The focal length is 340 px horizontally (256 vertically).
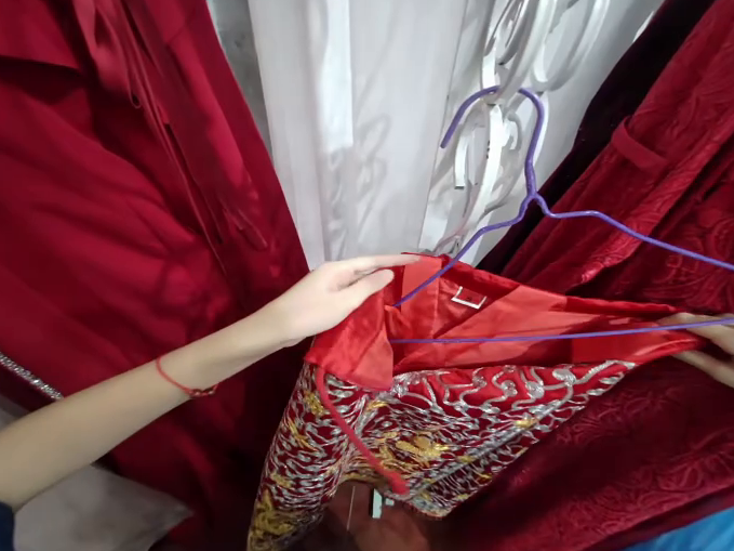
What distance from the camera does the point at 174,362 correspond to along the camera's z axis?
226 mm

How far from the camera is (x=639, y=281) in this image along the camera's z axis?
345mm

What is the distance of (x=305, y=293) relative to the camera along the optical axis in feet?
0.77

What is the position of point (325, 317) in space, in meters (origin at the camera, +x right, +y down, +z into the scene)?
(-0.028, 0.037, 0.234)

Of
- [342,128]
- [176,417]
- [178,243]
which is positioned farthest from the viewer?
[176,417]

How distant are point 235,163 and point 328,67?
0.682ft

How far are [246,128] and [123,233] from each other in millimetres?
227

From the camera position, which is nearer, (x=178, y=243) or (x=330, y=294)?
(x=330, y=294)

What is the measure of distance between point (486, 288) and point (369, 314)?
0.491 feet

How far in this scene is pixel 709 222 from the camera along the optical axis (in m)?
0.28

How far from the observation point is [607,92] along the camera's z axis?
1.235 feet

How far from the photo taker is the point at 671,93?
0.30 m

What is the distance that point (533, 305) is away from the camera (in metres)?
0.34

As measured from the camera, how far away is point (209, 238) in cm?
38.1

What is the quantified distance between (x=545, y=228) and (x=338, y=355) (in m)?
0.39

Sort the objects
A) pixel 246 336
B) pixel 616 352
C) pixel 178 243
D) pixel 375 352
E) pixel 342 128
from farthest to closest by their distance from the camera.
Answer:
1. pixel 342 128
2. pixel 178 243
3. pixel 616 352
4. pixel 375 352
5. pixel 246 336

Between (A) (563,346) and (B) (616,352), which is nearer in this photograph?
(B) (616,352)

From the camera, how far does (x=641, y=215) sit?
28.2cm

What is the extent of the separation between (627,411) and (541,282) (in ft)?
0.68

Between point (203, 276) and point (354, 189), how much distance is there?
1.169 feet

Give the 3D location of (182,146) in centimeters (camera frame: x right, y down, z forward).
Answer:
(-17.6, -16.3, 31.2)

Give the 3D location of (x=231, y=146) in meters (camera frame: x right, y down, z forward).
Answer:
(-0.155, -0.195, 0.374)

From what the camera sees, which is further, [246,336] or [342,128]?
[342,128]
